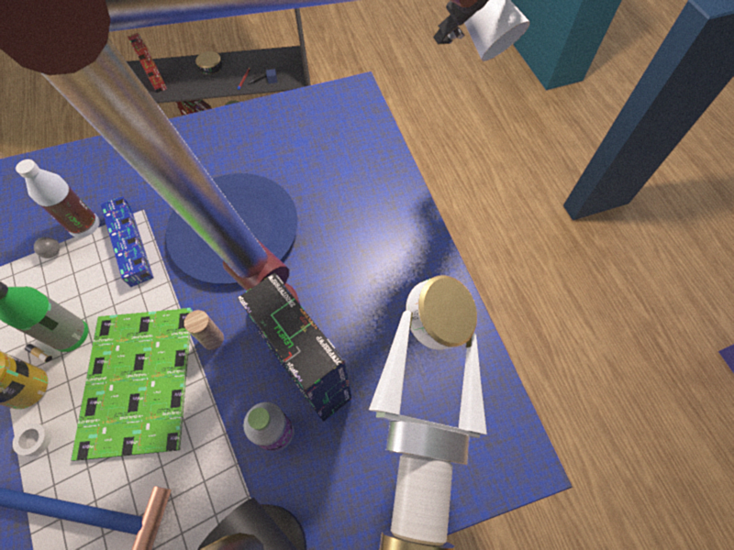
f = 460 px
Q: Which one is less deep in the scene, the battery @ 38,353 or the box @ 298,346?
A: the box
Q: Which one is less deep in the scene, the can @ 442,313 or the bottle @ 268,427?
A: the can
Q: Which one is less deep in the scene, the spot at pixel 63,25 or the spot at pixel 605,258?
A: the spot at pixel 63,25
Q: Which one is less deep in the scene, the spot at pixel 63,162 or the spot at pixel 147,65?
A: the spot at pixel 63,162
